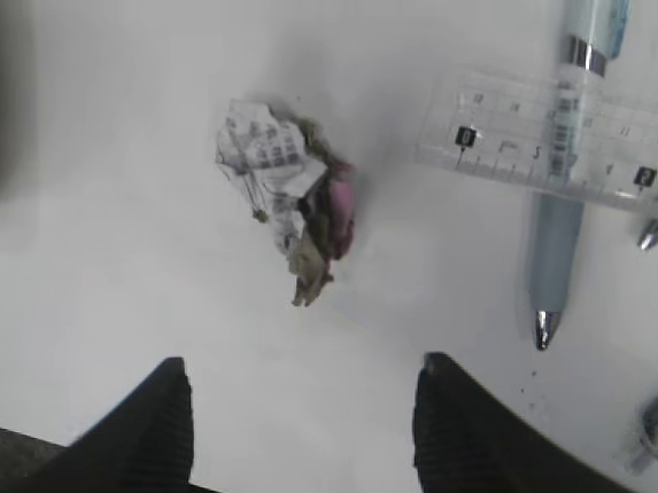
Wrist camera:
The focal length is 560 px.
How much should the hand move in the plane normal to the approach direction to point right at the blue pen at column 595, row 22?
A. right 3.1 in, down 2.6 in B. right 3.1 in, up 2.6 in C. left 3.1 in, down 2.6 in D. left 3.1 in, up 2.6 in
B.
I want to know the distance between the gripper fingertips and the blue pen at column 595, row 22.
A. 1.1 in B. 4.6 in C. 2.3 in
B.
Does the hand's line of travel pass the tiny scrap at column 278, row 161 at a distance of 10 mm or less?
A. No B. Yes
A.
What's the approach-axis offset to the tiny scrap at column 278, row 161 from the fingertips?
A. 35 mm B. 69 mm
B.
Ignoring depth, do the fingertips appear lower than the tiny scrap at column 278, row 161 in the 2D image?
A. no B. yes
B.
